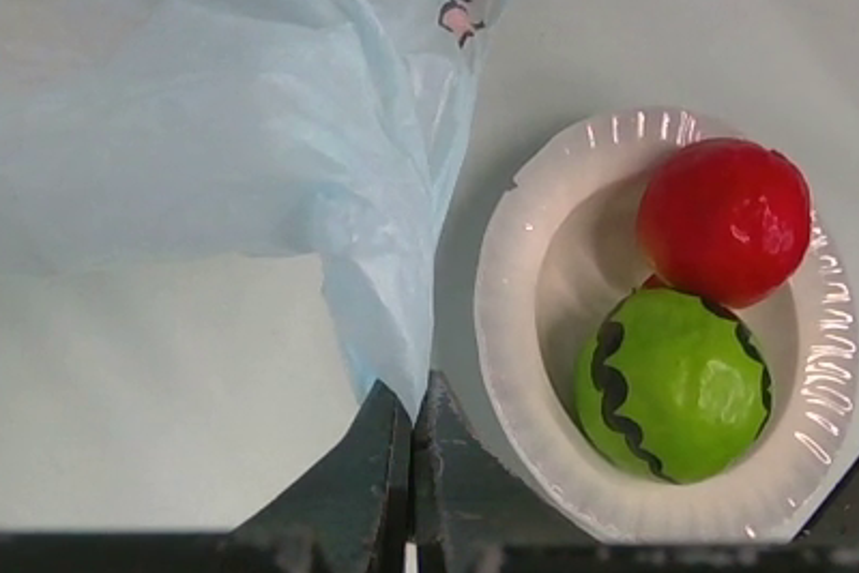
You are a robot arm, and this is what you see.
The green fruit @ (x=675, y=380) is roughly 7.6 cm across.
The camera is separated from the plate @ (x=559, y=254) by 39.4 cm.
